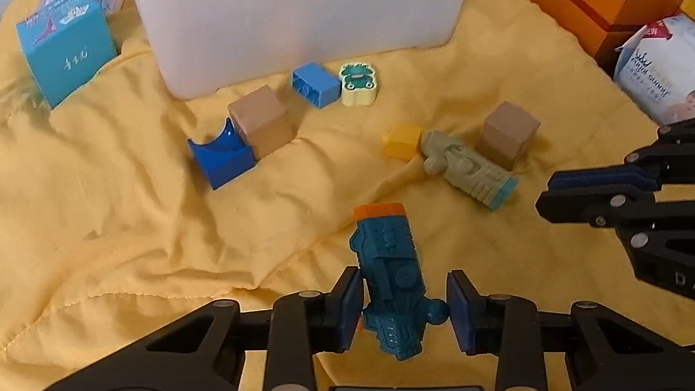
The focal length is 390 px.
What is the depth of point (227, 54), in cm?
23.7
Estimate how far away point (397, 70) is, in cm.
29.2
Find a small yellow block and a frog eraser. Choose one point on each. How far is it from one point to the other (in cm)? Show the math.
Small yellow block: pixel (402, 141), depth ≈ 23.8 cm
Frog eraser: pixel (359, 84), depth ≈ 26.3 cm
Offset across the image ≈ 5.2 cm
Depth offset = 26.3 - 23.8 = 2.5 cm
Distance = sqrt(offset across the image^2 + depth offset^2) = sqrt(5.2^2 + 2.5^2) = 5.8 cm
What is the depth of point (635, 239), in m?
0.128
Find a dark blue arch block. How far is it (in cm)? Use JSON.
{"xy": [221, 156], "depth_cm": 21.2}
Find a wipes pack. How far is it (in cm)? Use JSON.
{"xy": [689, 74], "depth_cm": 27.4}
